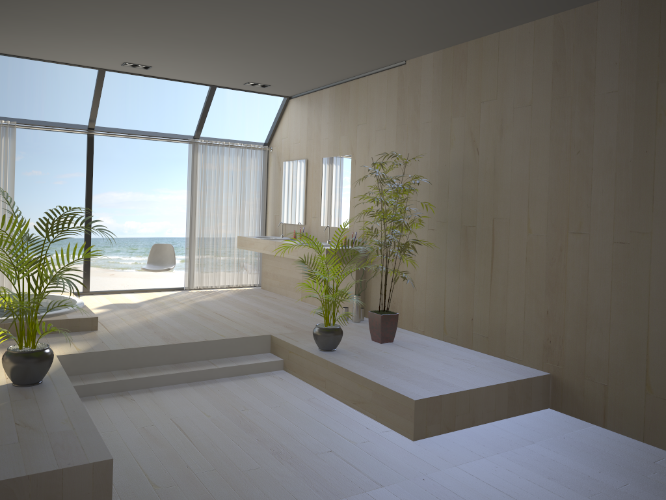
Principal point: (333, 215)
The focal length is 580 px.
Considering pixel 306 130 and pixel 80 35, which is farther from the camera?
pixel 306 130

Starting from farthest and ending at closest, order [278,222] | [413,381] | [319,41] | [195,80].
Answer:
[278,222], [195,80], [319,41], [413,381]

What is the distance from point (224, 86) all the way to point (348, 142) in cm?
194

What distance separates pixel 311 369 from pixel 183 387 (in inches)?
41.0

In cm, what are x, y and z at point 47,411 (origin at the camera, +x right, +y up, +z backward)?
(-162, -111, -325)

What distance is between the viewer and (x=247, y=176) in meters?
8.38

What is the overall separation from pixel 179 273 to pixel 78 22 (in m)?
13.6

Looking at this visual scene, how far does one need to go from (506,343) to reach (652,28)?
2.57 metres

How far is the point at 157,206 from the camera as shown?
1764 cm

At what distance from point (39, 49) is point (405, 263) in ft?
14.4

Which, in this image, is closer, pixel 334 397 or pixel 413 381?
pixel 413 381

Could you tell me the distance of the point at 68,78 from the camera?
16530 mm

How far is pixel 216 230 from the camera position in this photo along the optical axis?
8115mm

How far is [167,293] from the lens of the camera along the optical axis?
7.67 m

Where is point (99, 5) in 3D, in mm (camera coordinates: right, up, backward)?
(-1861, 1669, -4582)

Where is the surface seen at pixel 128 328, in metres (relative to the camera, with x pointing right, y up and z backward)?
(-1.95, -1.08, -5.48)

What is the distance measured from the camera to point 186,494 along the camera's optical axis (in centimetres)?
290

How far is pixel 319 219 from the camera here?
735 cm

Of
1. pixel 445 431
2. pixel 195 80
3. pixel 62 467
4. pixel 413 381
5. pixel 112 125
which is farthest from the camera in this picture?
pixel 112 125

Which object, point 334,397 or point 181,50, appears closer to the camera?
point 334,397

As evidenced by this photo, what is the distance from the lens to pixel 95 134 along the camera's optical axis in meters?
7.34

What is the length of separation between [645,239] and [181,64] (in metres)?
4.92

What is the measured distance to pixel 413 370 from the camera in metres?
4.37
